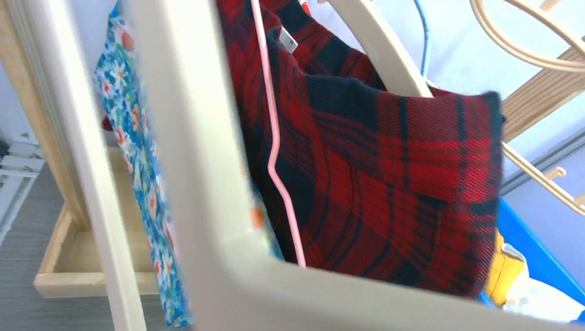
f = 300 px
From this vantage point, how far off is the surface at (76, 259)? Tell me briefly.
Maybe 401 mm.
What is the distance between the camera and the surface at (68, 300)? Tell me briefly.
Looks like 388 mm.
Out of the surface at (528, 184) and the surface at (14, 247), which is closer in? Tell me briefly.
The surface at (14, 247) sits closer.
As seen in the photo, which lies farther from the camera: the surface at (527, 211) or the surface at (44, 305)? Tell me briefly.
It's the surface at (527, 211).
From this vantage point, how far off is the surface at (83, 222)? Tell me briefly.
I'd say 404 mm.
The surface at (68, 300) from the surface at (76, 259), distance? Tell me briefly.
About 51 mm apart.
